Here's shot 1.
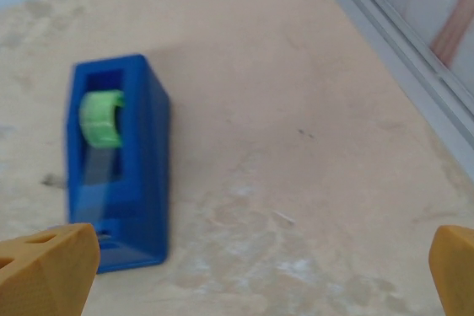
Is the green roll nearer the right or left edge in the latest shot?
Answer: Left
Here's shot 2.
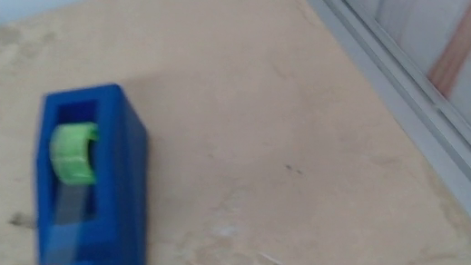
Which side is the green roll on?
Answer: Left
